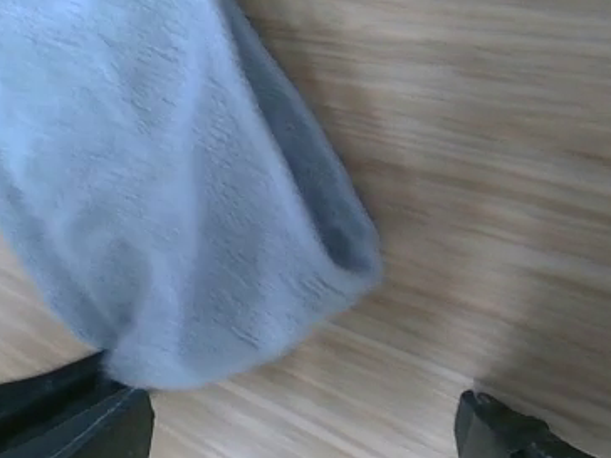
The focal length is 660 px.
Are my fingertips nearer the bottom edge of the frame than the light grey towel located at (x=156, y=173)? yep
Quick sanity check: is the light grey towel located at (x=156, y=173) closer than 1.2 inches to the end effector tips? nope
